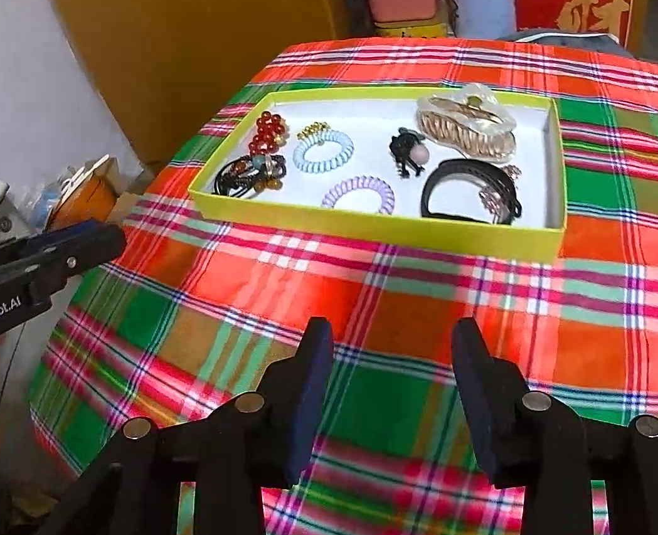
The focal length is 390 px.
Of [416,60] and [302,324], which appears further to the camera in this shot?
[416,60]

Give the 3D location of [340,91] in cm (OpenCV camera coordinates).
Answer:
(0.8, -16.4, 33.7)

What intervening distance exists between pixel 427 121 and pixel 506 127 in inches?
2.81

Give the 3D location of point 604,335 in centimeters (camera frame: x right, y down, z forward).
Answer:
(15.3, 4.3, 17.5)

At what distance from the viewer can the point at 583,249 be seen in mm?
208

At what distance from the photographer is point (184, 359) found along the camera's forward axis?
246mm

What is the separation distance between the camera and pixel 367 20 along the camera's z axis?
2.893 feet

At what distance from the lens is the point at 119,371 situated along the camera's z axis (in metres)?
0.25

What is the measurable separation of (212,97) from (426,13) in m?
0.63

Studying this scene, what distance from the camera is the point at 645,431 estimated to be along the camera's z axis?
0.183ft

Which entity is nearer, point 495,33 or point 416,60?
point 416,60

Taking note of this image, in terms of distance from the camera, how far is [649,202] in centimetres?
20.8

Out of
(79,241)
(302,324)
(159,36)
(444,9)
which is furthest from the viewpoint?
(444,9)

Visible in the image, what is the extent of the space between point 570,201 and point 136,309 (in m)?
0.34

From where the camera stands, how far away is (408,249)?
9.79 inches

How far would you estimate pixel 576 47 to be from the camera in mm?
693

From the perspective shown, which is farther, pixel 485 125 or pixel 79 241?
pixel 485 125

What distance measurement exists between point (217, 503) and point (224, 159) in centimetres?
31.8

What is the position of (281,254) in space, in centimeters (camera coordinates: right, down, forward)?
(-3.4, -0.9, 27.7)

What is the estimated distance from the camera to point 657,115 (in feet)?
0.83

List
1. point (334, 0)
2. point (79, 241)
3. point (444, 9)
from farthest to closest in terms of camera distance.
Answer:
point (444, 9) > point (334, 0) > point (79, 241)

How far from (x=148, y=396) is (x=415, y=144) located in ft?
0.88

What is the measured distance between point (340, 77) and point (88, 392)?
0.41m
